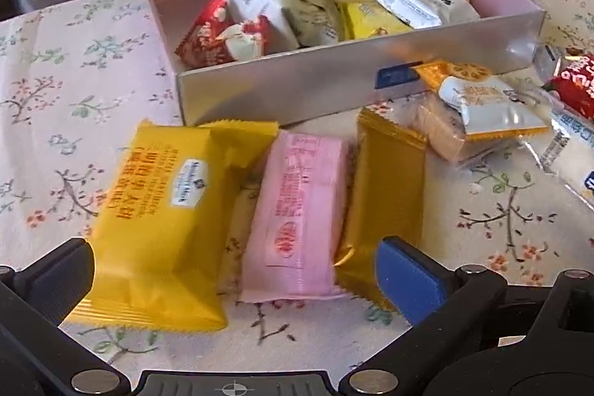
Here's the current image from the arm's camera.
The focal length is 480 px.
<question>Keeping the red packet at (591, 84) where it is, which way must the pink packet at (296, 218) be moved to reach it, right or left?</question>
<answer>right</answer>
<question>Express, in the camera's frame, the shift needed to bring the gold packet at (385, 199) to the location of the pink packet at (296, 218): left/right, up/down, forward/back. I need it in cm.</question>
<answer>left by 3.9, down by 0.6, back by 0.8</answer>
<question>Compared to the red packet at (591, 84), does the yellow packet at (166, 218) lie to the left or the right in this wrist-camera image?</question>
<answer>left</answer>
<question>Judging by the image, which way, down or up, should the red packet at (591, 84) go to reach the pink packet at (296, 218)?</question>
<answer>down</answer>
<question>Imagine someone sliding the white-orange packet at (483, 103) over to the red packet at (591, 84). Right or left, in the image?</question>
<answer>right</answer>
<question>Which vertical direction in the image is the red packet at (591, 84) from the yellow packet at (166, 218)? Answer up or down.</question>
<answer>up</answer>
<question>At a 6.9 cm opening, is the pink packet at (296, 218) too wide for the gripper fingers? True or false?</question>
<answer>False</answer>
